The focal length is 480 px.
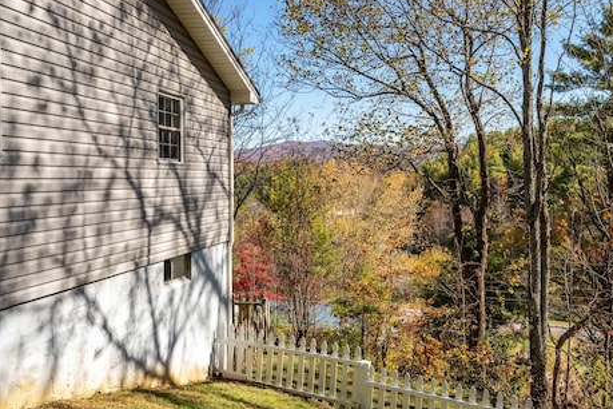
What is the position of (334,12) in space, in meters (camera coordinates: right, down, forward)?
(0.85, -5.78, 14.23)

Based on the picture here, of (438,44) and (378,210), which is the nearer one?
(438,44)

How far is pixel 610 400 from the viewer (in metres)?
15.1

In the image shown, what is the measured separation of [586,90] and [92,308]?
17.3 m

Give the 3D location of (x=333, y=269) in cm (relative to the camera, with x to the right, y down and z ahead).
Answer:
(111, 265, 1986)

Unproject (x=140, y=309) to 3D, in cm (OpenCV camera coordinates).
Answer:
(-267, 169, 794)

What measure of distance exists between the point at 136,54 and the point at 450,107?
9945 millimetres

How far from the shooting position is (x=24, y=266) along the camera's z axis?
17.9ft

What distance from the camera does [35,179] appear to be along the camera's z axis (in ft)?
18.1

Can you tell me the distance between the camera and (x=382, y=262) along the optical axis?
20.2m

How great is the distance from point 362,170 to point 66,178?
34.5 ft

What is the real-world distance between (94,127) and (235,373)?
5.82m

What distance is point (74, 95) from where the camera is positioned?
6168 mm

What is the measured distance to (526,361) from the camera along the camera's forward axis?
1332cm

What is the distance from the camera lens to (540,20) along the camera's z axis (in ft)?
38.9

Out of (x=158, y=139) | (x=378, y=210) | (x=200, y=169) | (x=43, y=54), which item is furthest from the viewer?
(x=378, y=210)

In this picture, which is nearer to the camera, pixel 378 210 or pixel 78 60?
pixel 78 60

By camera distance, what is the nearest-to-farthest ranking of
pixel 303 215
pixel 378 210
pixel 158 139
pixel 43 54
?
1. pixel 43 54
2. pixel 158 139
3. pixel 303 215
4. pixel 378 210

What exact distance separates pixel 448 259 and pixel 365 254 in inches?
154

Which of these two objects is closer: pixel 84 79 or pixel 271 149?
pixel 84 79

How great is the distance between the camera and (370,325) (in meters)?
18.3

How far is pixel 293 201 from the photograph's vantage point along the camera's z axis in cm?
1751

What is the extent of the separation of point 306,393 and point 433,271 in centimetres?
1354
